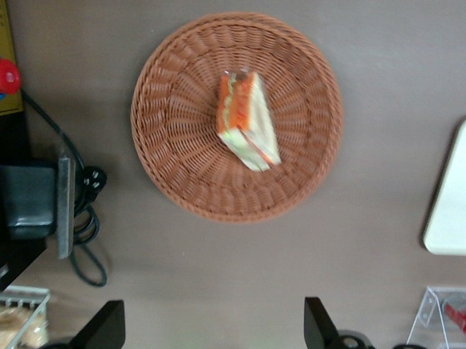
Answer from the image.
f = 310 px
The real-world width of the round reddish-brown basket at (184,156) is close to 0.291 m.
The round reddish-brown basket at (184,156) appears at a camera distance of 0.481 m.
